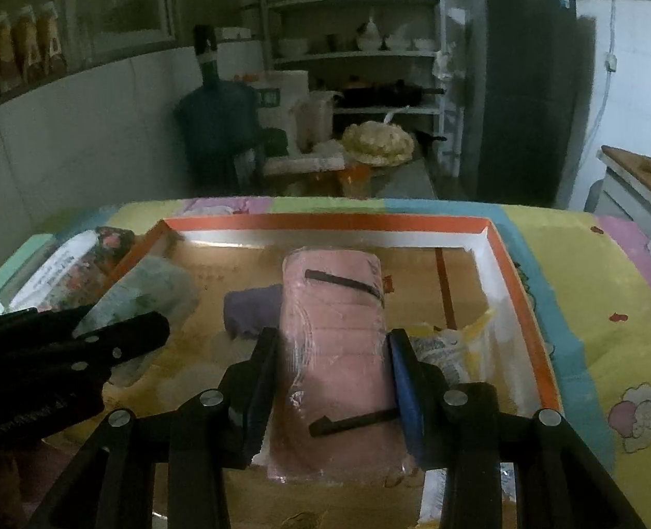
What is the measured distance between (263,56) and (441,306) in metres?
1.818

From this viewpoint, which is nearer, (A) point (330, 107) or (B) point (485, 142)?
(A) point (330, 107)

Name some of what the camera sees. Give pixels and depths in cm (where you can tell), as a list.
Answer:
- patterned table cover (644,325)
- pink plastic-wrapped pack (333,345): 10.7 cm
- crinkled clear bag (452,345)

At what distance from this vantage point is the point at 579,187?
1.505 metres

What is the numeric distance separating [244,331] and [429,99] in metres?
1.927

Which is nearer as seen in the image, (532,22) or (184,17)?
(184,17)

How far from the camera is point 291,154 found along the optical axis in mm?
1233

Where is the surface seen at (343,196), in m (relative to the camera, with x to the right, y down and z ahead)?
(0.052, -0.199, 0.919)

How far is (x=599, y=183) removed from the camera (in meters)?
0.937

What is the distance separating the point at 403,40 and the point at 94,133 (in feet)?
5.159

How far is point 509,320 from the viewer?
16.9cm

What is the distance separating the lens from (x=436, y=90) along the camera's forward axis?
5.195 ft

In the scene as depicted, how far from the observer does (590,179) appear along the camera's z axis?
4.491ft

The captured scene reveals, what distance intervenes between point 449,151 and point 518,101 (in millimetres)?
668

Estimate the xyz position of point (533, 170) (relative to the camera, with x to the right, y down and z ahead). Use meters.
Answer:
(1.251, -0.560, 1.566)

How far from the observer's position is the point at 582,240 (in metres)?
0.245

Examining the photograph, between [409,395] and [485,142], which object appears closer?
[409,395]

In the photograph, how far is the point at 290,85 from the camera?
1.099m
